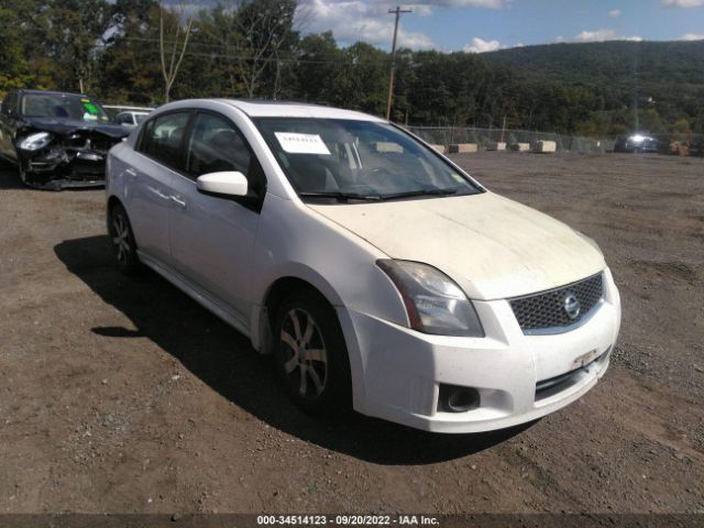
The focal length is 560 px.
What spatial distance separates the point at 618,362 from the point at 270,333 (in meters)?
2.43

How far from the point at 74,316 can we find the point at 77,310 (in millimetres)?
114

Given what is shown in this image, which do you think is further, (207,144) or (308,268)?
(207,144)

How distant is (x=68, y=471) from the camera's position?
2521mm

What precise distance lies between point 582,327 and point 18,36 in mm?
59226

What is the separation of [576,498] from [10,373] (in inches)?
126

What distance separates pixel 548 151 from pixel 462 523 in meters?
40.1

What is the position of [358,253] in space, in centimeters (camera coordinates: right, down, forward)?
(3, -5, 258)

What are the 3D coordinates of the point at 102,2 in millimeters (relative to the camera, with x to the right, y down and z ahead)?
(-30429, -31907, 67812)

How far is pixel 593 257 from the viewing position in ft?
10.2

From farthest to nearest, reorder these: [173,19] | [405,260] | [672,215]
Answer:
[173,19] → [672,215] → [405,260]

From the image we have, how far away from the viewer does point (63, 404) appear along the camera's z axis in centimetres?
304

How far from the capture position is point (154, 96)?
53344mm

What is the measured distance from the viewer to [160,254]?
4.31 m

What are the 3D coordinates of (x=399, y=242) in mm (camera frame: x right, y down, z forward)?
(227, -102, 2631)

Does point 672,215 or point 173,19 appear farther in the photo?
point 173,19

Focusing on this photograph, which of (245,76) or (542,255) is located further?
(245,76)

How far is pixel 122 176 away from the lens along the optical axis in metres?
4.80

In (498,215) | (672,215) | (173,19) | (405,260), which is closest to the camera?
(405,260)

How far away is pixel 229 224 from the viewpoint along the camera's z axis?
131 inches

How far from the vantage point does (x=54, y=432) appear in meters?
2.79

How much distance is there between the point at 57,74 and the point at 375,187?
57.0 meters

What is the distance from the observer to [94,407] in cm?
303
